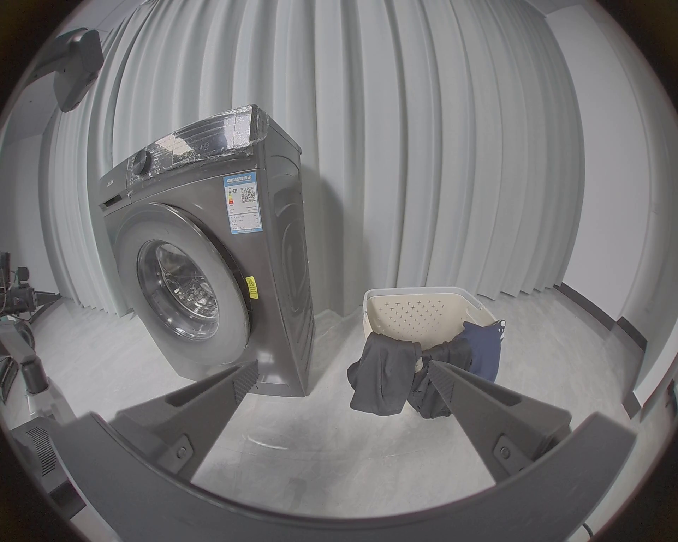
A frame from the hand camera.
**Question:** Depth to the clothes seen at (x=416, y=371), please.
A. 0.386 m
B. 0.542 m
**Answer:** A.

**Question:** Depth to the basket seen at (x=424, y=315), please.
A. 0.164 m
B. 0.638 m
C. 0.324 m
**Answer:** B.

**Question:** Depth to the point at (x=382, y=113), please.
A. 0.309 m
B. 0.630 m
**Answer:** B.

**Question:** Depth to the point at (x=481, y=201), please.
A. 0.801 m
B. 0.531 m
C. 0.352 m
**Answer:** A.

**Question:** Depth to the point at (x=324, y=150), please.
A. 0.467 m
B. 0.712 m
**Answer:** B.

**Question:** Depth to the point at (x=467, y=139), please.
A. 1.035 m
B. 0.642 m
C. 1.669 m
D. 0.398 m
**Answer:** B.

